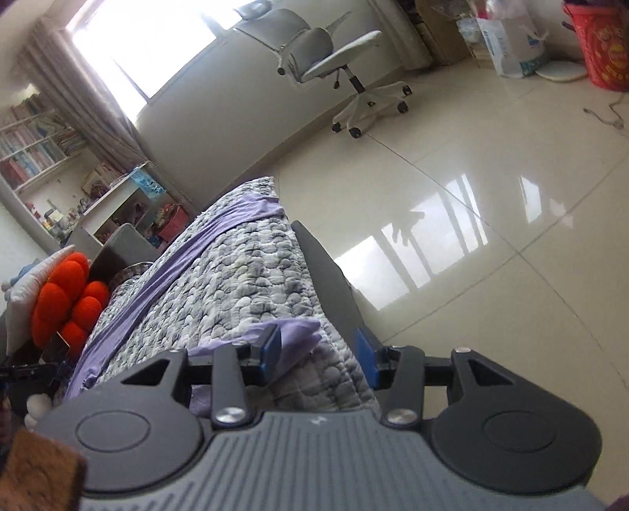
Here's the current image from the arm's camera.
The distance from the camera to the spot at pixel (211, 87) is 5.9 feet.
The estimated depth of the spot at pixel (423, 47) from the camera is 5.0 feet.
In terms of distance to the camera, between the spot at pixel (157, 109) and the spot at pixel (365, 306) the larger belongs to the spot at pixel (157, 109).
